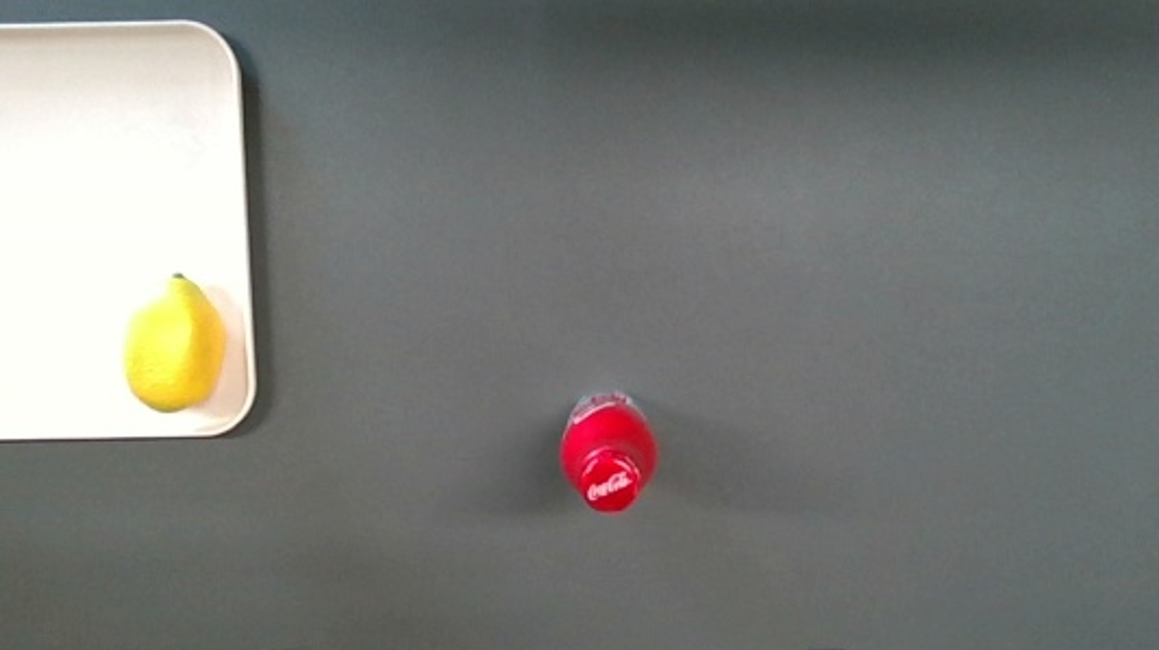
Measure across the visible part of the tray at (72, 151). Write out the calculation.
True size ≈ 26.8 cm
Edge pixels: (69, 24), (76, 437)
Size in the image = √((76 - 69)² + (437 - 24)²) = 413 px
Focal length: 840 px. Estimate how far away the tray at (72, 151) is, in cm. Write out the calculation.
Depth = focal length × true size / size in the image = 840 × 26.8 / 413 = 54.5 cm
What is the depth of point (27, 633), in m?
0.567
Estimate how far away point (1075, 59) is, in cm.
54.2
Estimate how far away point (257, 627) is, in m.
0.568
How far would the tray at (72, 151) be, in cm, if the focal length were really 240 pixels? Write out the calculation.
Depth = focal length × true size / size in the image = 240 × 26.8 / 413 = 15.6 cm
